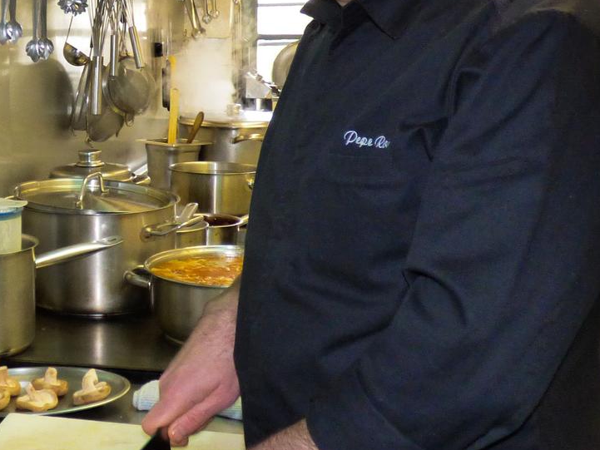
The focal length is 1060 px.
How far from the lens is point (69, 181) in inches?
98.2

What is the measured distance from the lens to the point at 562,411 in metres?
1.25

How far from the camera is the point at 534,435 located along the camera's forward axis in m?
1.22

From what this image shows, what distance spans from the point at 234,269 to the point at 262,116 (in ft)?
8.80

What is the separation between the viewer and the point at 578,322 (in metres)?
1.11

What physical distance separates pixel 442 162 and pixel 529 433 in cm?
33

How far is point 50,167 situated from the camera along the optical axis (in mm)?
2813

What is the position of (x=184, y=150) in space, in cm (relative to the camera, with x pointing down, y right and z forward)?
(-25, -40, 361)

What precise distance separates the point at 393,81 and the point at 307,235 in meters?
0.21

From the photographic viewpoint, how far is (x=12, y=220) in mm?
1764

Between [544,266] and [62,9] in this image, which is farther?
[62,9]

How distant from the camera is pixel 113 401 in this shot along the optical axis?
65.7 inches

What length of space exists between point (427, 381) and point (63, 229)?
1.22 m

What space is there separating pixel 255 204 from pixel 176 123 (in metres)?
2.31

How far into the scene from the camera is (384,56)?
1.28 m

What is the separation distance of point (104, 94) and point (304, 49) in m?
1.61

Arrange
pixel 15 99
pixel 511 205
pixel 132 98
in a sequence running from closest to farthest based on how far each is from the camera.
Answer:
pixel 511 205
pixel 15 99
pixel 132 98

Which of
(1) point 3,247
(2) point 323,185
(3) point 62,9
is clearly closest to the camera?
(2) point 323,185

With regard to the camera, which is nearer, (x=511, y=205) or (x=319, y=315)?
(x=511, y=205)

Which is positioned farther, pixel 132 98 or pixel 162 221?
pixel 132 98

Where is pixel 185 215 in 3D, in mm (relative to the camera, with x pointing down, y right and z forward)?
(-24, -271, 2494)

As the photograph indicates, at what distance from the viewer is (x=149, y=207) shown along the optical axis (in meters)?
2.24

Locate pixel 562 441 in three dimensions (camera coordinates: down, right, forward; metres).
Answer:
(0.24, 0.29, 1.25)
